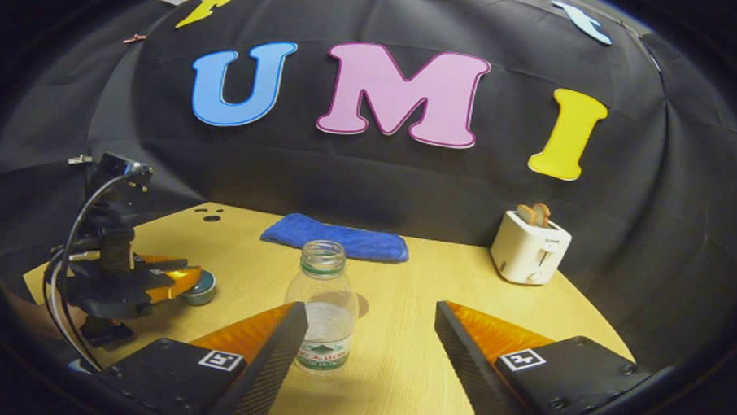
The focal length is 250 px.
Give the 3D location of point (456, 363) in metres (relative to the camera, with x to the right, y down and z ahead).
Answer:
(0.044, 0.085, 0.090)

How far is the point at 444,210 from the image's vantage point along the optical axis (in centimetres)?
62.7

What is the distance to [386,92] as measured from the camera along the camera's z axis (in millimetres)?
495

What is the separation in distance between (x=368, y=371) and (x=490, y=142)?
57.4 centimetres

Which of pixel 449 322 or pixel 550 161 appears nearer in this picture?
pixel 449 322

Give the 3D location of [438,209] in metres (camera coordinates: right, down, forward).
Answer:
(0.183, 0.004, 0.628)

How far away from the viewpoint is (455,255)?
604 millimetres

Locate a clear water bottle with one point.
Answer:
(324, 308)

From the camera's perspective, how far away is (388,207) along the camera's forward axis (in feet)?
2.114

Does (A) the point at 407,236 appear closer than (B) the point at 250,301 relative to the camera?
No

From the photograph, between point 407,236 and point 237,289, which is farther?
point 407,236

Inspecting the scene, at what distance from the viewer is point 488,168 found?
0.548 m

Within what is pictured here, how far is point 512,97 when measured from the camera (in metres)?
0.444

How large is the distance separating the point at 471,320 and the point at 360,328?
262mm

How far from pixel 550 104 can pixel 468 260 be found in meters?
0.533

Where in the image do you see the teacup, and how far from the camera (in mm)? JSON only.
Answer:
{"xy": [202, 290], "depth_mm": 283}

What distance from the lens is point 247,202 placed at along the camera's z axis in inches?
27.43

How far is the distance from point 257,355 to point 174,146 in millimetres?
770

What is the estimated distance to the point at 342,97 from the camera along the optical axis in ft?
1.685
